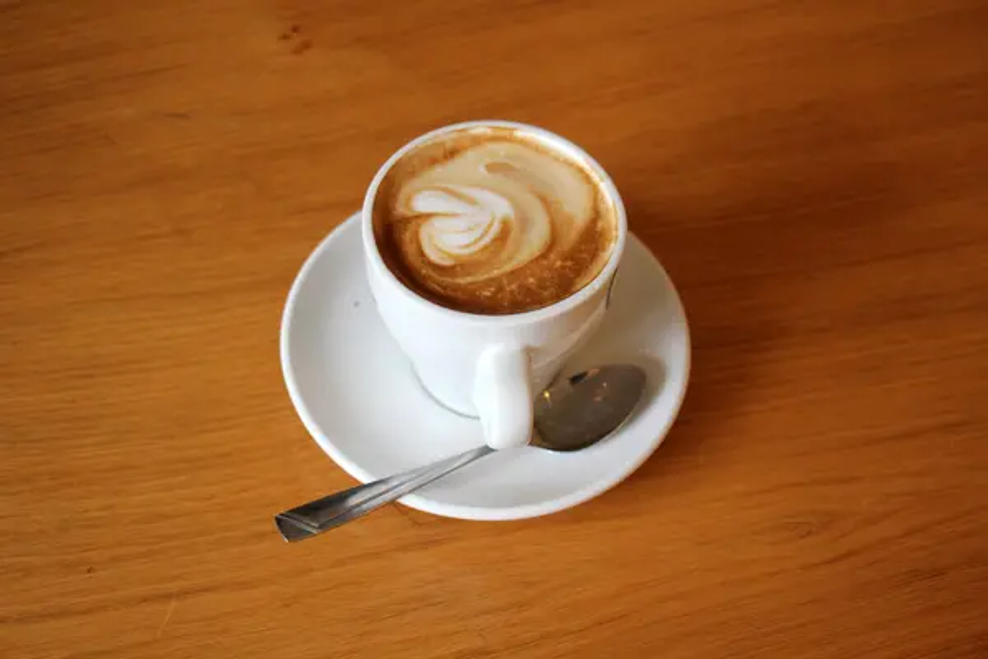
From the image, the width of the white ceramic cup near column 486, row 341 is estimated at 7cm.
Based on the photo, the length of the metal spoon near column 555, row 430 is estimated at 13cm.
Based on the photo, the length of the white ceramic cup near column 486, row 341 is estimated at 10cm.
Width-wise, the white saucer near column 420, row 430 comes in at 14cm.
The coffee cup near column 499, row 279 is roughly 8cm across.
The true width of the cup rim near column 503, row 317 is 8cm.
